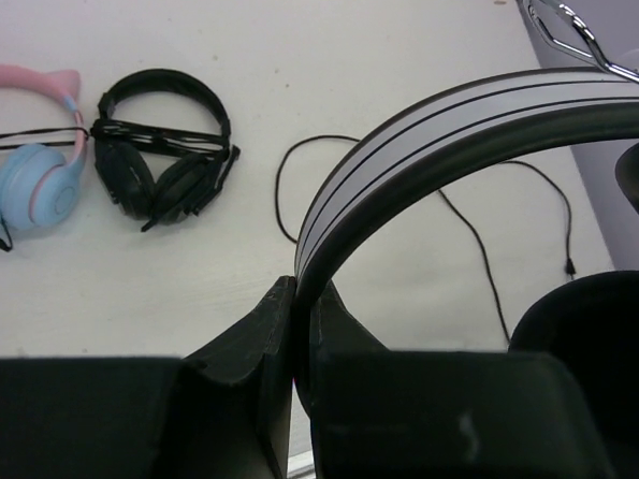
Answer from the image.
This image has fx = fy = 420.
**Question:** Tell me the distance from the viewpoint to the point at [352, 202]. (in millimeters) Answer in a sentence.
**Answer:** The distance between the lens and the point at [352, 202] is 102 mm.

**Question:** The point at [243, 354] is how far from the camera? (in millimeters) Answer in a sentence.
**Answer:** Along the camera's viewing axis, the point at [243, 354] is 80 mm out.

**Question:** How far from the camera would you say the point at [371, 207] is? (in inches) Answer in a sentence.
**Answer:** The z-distance from the camera to the point at [371, 207] is 4 in.

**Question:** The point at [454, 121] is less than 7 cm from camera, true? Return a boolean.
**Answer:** false

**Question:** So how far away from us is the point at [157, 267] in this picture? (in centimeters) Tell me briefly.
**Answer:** The point at [157, 267] is at a depth of 50 cm.

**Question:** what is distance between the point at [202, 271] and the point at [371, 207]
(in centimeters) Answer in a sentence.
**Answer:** The segment joining the point at [202, 271] and the point at [371, 207] has a length of 45 cm.

